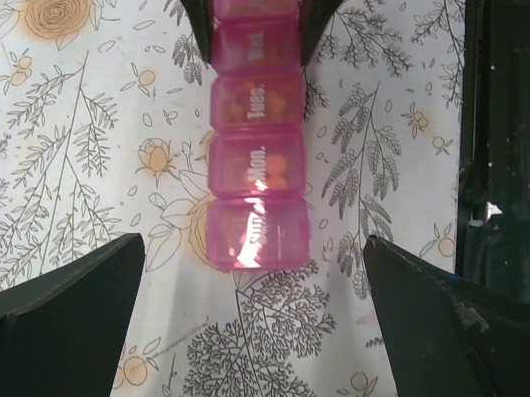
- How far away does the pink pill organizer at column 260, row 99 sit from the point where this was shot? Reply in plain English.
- From the viewpoint of this photo, the pink pill organizer at column 260, row 99 is 167 millimetres away.
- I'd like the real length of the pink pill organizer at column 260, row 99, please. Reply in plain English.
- Along its longest axis, the pink pill organizer at column 260, row 99 measures 40 millimetres.
